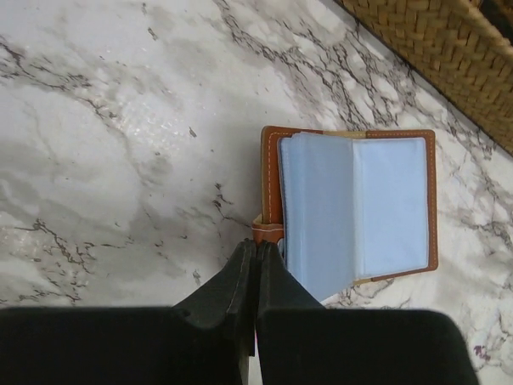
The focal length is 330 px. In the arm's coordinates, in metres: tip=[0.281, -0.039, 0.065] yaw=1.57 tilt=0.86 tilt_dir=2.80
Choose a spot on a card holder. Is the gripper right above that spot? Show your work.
Card holder: at (352, 205)
Spot straight below the gripper: (230, 233)
Offset right in the image ≈ 0.063 m
Offset up in the image ≈ 0.018 m
Image right, in the arm's axes = (cos(yaw), sin(yaw)) = (cos(1.57), sin(1.57)) = (0.001, 1.000)
Image up, in the arm's axes = (-sin(yaw), cos(yaw)) = (-1.000, 0.001)
Move = offset right * image right + offset up * image up = 0.063 * (0.001, 1.000) + 0.018 * (-1.000, 0.001) = (-0.018, 0.063) m
Target = tip + move = (0.281, -0.039) + (-0.018, 0.063) = (0.263, 0.024) m
Length of the move = sqrt((-0.018)^2 + 0.063^2) = 0.066 m
Lined up (within 0.02 m)? 0.066 >= 0.02, so no
